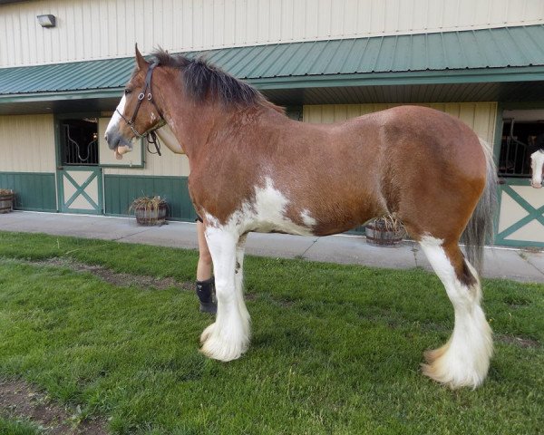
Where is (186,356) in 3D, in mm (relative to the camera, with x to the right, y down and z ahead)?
(-615, 999, 2605)

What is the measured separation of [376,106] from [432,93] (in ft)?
3.69

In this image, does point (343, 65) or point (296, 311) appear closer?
point (296, 311)

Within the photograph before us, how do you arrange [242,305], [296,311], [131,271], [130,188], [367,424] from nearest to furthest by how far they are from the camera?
[367,424] → [242,305] → [296,311] → [131,271] → [130,188]

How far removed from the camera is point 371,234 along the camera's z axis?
6289 millimetres

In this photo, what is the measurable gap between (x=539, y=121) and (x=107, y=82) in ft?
25.2

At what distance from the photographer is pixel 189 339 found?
2.88 m

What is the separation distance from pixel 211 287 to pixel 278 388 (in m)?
1.31

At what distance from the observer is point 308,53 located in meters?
6.46

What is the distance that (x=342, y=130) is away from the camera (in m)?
2.13

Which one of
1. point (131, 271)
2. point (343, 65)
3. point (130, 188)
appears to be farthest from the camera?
point (130, 188)

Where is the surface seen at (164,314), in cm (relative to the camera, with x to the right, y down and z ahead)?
(-99, 89, 336)

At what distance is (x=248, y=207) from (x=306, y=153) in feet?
1.65

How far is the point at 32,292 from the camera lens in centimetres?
378

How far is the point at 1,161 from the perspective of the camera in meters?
9.57

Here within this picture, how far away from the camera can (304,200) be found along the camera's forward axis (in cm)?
216

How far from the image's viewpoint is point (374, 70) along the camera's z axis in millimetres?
5211

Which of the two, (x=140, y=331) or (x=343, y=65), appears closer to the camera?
(x=140, y=331)

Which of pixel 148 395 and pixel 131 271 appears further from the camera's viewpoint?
pixel 131 271

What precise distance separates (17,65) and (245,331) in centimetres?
1060

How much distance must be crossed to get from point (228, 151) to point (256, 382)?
4.91 feet

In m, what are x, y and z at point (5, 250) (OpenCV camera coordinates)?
(-3.90, 0.49, 5.32)

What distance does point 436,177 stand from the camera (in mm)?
2002
